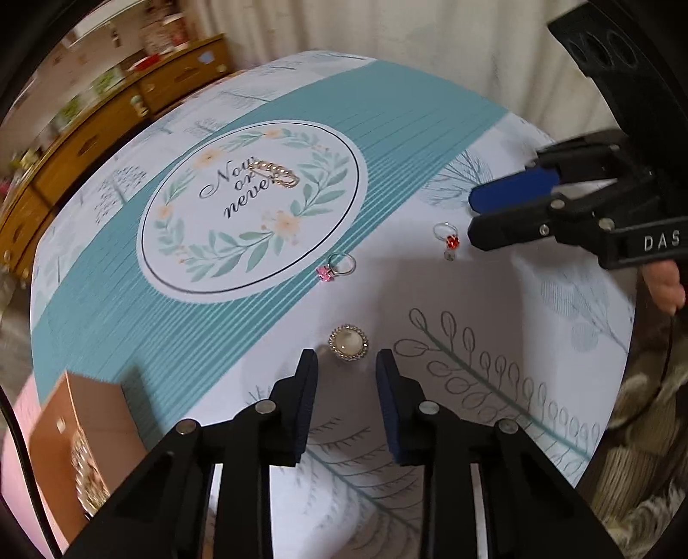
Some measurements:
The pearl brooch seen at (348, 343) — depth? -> Seen from the camera, the pearl brooch seen at (348, 343) lies at a depth of 13 cm.
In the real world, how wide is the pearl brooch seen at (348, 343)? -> The span of the pearl brooch seen at (348, 343) from edge to edge is 2 cm.
